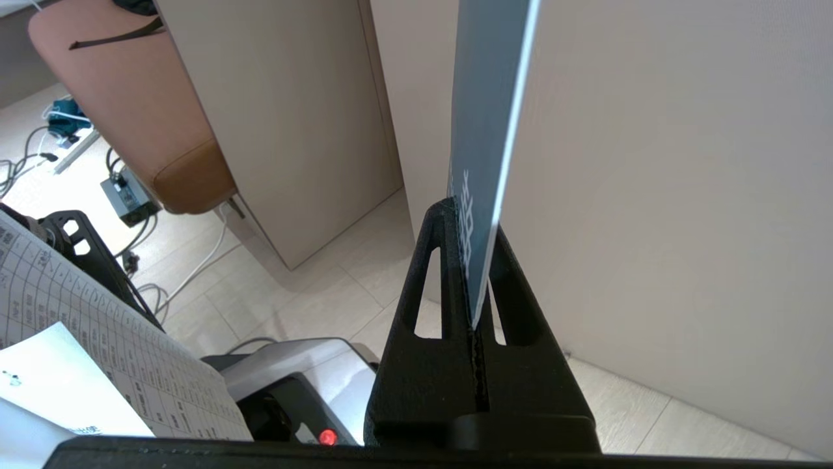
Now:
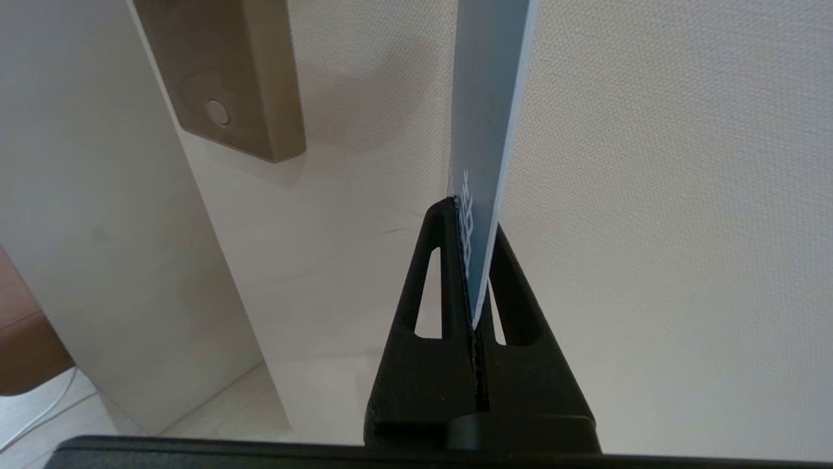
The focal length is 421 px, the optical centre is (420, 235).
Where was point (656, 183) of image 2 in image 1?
out of view
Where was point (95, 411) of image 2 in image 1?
[245, 254]
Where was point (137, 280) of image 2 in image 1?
[273, 117]
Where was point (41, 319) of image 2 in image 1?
[215, 146]
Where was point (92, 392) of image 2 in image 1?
[240, 243]
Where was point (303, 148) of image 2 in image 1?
out of view
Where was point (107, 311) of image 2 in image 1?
[254, 143]
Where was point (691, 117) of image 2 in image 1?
out of view
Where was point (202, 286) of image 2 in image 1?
[319, 129]
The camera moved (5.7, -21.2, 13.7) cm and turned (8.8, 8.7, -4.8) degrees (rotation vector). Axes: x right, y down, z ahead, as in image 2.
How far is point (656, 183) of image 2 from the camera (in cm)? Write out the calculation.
In image 1: out of view, so can't triangulate
Depth by eye ≈ 14.3 cm
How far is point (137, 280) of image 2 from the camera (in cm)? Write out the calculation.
In image 1: (273, 117)
Lens distortion: small
Without the rotation = (273, 117) rotated by (-8.8, -8.7, 4.8) degrees = (212, 164)
Shift in y = 164 - 280 = -116 px
Pixels from centre = 164 - 235 = -71 px
Depth = (focal length · move down - pixels from centre · move ahead) / shift = (421 · (-21.2) - (-71) · 13.7) / (-116) = (-8925.2 - (-972.7)) / (-116) = -7952.5 / (-116) = 68.6 cm
